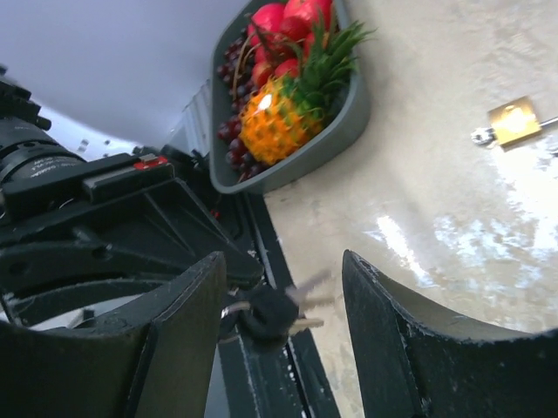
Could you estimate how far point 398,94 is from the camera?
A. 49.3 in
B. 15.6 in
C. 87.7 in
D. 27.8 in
B
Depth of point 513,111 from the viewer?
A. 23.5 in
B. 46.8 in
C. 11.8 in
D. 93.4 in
C
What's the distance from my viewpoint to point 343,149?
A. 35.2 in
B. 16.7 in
B
